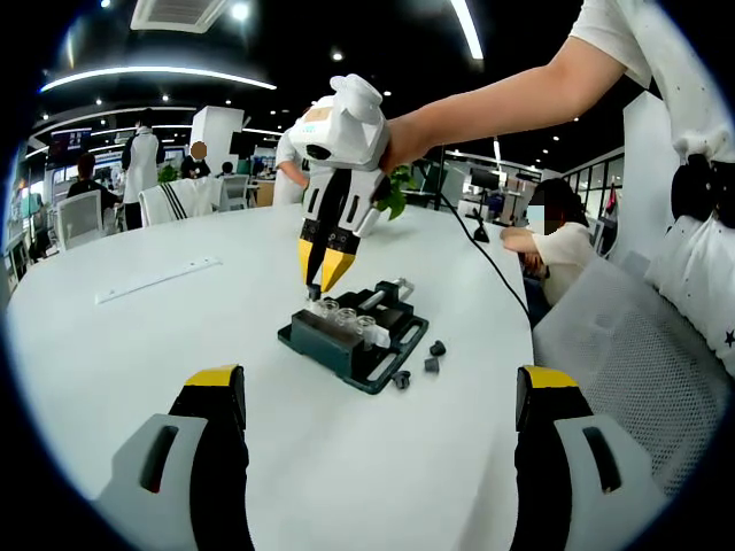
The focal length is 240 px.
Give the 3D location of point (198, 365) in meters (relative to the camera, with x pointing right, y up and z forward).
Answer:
(-0.186, -0.102, 0.188)

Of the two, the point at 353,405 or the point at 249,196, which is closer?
the point at 353,405

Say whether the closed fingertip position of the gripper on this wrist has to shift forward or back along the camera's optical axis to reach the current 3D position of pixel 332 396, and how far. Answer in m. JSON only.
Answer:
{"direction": "forward", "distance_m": 0.081}

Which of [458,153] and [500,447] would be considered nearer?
[500,447]

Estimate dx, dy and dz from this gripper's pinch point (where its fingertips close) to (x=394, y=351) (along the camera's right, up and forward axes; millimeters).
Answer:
(17, -38, 151)

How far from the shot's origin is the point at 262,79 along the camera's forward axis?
3.104 m

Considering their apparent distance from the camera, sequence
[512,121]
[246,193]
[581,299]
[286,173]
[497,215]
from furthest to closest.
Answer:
[497,215], [246,193], [286,173], [581,299], [512,121]

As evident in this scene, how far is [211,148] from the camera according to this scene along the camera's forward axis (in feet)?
13.374

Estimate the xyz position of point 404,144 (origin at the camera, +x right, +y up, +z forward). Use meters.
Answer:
(0.029, 0.126, 0.223)

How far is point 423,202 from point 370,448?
2117 mm

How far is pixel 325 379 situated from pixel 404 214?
4.311 feet

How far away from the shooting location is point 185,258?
0.430m

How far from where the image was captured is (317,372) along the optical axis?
0.223 meters

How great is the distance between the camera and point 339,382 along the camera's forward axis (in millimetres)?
214

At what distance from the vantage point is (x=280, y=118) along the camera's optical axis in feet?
16.322

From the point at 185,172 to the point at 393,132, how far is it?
430.6cm

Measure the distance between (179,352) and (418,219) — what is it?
1.221 metres

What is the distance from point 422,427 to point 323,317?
14.3 centimetres

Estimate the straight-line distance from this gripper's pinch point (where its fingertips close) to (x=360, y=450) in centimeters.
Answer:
8.9

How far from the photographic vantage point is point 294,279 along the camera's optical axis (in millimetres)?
419

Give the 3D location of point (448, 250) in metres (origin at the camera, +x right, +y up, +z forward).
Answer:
(0.224, 0.053, 0.734)

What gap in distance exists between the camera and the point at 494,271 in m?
0.608

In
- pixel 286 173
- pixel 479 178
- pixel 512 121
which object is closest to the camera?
pixel 512 121

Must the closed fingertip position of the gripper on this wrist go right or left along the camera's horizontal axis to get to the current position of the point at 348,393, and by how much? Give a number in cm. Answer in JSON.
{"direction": "left", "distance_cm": 2.9}

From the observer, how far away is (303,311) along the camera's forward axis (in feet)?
0.802

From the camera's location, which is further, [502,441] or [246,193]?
[246,193]

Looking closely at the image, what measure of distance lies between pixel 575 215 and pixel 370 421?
3.465 ft
